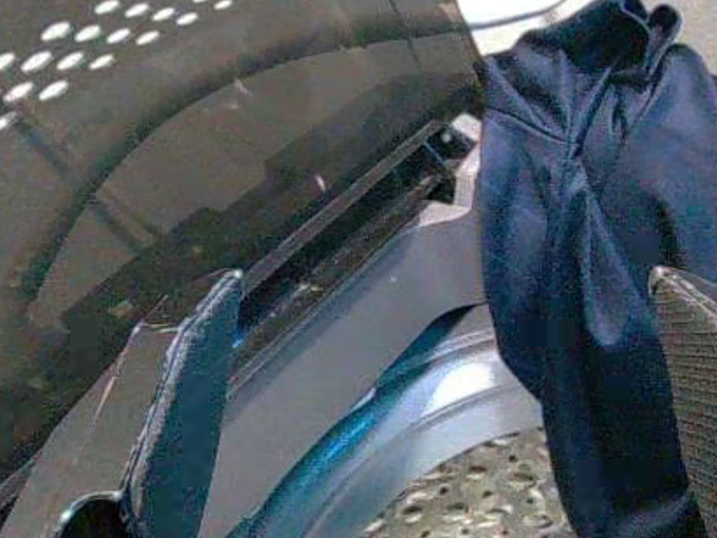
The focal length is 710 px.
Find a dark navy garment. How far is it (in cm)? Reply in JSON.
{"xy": [633, 162], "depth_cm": 33.5}
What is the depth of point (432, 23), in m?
0.399
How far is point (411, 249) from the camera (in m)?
0.386
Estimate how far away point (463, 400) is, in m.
0.467
